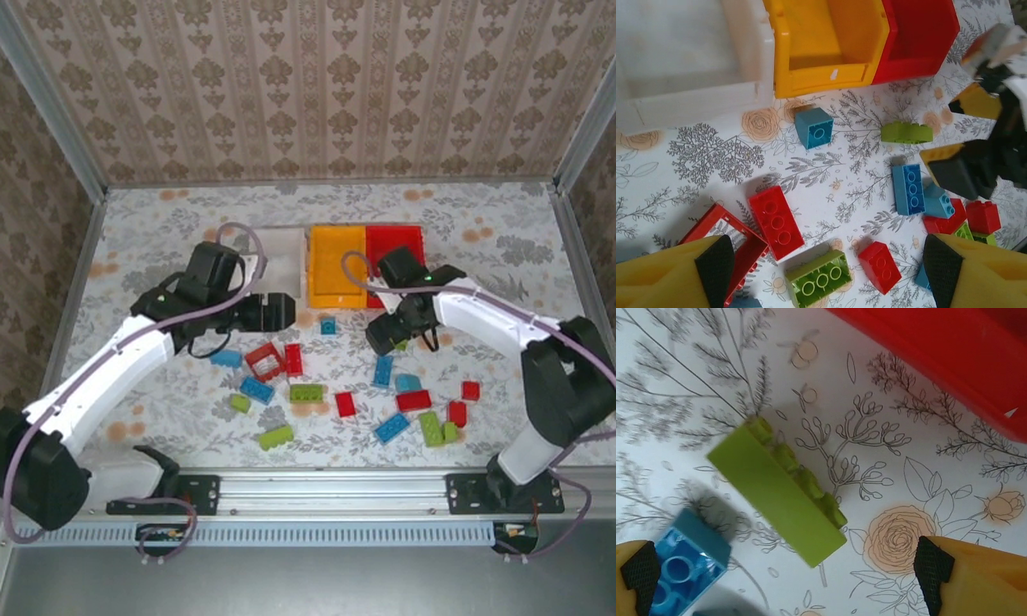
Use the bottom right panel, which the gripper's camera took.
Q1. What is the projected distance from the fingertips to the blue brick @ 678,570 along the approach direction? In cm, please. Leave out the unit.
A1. 3

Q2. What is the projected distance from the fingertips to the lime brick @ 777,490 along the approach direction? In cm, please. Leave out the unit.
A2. 3

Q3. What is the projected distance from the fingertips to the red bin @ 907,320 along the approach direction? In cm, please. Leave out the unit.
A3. 4

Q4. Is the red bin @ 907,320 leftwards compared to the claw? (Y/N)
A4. N

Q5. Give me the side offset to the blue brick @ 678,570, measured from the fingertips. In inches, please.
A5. left by 2

